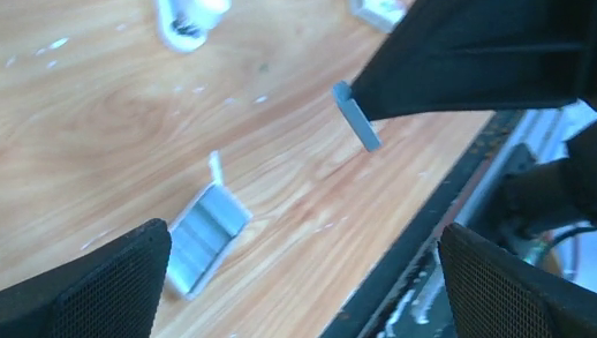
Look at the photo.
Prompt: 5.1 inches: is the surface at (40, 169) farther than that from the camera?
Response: yes

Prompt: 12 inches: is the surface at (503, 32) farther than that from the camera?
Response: no

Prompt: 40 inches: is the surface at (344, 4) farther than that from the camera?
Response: no

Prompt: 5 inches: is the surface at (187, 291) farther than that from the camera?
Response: yes

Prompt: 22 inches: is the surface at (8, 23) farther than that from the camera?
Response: no

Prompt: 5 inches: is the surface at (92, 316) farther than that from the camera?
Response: no

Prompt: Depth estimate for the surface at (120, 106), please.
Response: 10.3 inches

